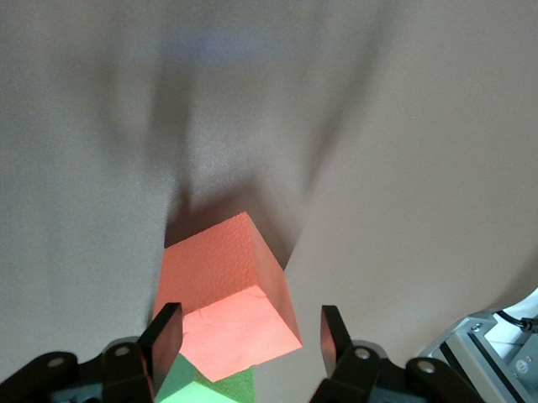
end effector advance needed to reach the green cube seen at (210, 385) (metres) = 0.03
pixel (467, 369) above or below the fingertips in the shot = below
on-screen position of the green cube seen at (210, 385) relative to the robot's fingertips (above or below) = below
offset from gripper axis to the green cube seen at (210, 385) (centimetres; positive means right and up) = -3, -5
